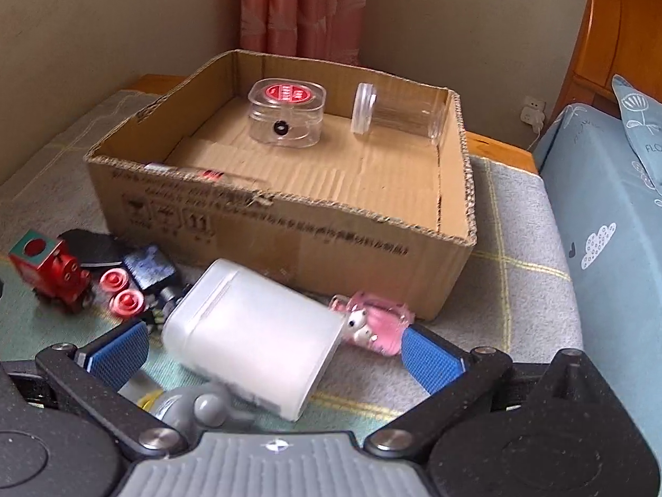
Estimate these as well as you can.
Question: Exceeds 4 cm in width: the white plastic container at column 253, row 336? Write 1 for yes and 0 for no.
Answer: 1

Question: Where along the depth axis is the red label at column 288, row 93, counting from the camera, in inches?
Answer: 14.4 in

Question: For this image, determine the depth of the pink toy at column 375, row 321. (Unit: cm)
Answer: 22.3 cm

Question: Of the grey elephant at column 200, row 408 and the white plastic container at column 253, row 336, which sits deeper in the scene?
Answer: the white plastic container

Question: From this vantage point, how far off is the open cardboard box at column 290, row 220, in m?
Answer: 0.222 m

